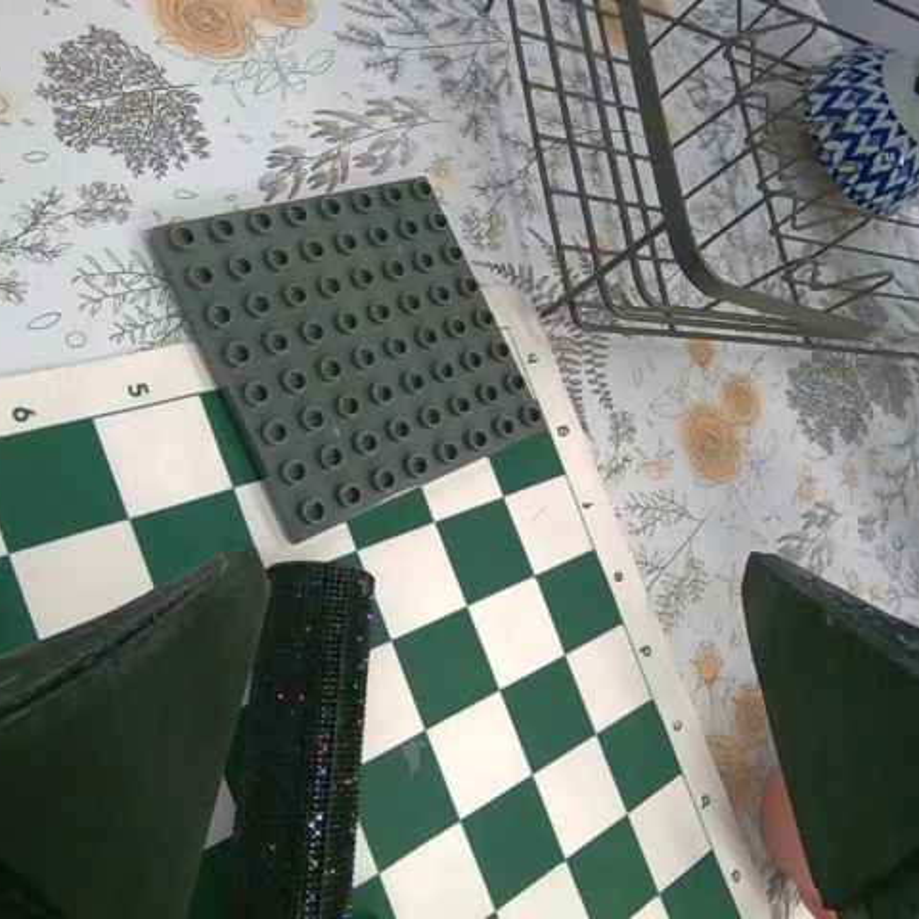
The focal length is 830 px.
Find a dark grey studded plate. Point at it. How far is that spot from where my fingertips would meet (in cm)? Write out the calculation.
Where the fingertips would meet: at (497, 572), depth ≈ 14.9 cm
Dark grey studded plate: at (360, 362), depth ≈ 32.8 cm
Ahead = object depth - fingertip depth = 32.8 - 14.9 = 17.9 cm
Right of the fingertips ≈ -5.7 cm
Down from the fingertips ≈ -6.1 cm
Total distance = √(ahead² + right² + down²) = √(17.9² + (-5.7)² + (-6.1)²) = 19.8 cm
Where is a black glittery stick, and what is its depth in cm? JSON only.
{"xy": [305, 709], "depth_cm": 25.9}
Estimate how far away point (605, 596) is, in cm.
38.0
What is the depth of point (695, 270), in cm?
30.0
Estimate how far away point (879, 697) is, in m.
0.09
